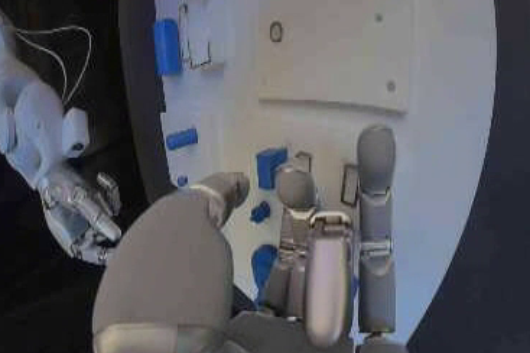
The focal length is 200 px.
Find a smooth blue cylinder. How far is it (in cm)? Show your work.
Position in the image: (166, 35)
Edges: (164, 19), (169, 74)
Apparent size = √((169 − 164)² + (74 − 19)²) = 55 px
True size ≈ 6.0 cm
Depth = focal length × true size ÷ apparent size = 200 × 6.0 ÷ 55 = 21.8 cm
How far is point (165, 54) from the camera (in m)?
0.210
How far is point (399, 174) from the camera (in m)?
0.100
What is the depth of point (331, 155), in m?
0.126
